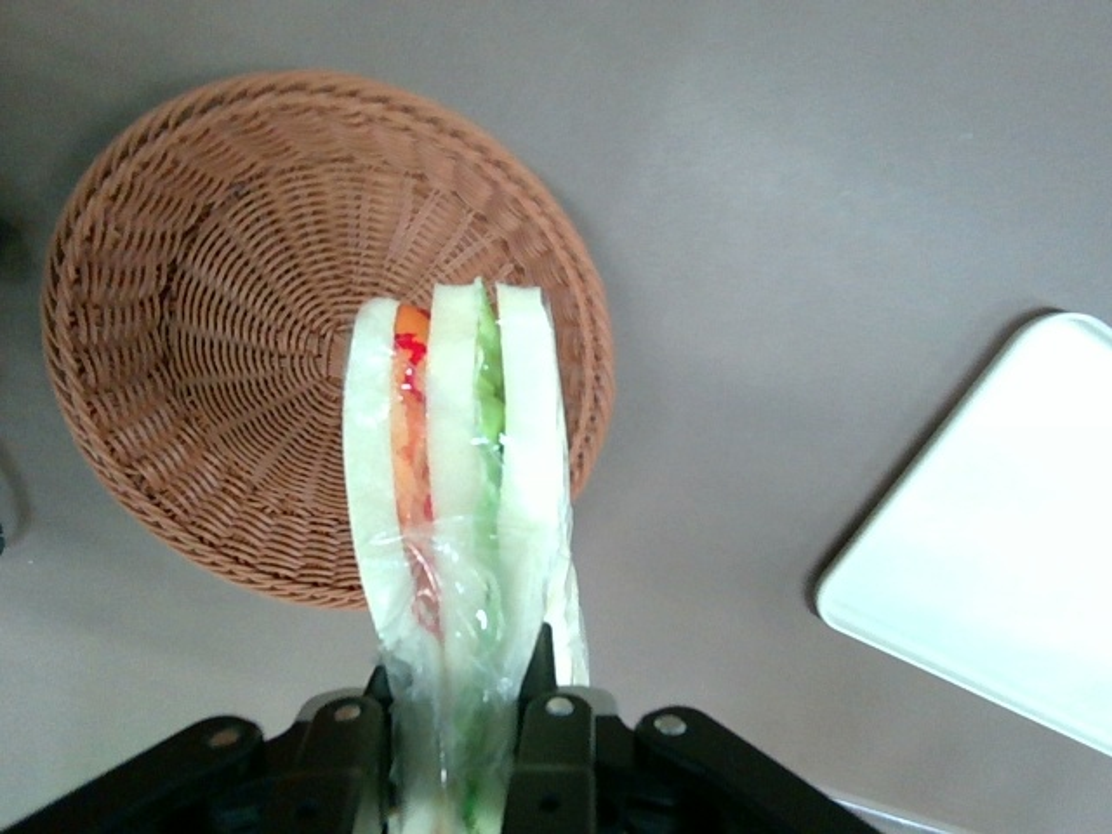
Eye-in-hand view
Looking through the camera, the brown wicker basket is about 37.2 centimetres away.
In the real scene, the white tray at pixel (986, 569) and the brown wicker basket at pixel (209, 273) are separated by 55.8 centimetres, point to point.
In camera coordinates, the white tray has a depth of 49.6 centimetres.
